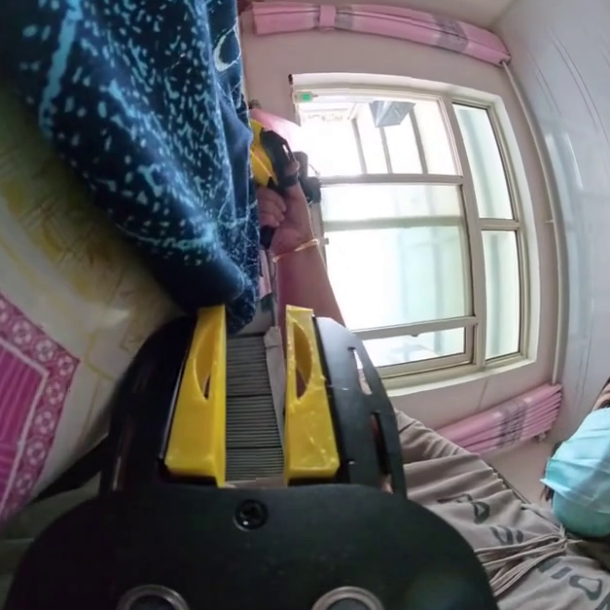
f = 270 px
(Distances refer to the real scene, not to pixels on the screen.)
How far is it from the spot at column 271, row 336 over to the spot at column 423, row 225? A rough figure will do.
Around 146 centimeters
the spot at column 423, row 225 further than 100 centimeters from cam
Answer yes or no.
Yes
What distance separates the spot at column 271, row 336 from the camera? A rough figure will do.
Around 165 centimeters
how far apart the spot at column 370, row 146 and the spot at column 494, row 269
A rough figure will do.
Around 148 centimeters
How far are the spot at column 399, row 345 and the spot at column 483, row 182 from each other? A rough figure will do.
Around 165 centimeters
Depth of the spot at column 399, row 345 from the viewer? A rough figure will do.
Around 214 centimeters
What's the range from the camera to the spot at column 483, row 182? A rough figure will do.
Around 208 centimeters
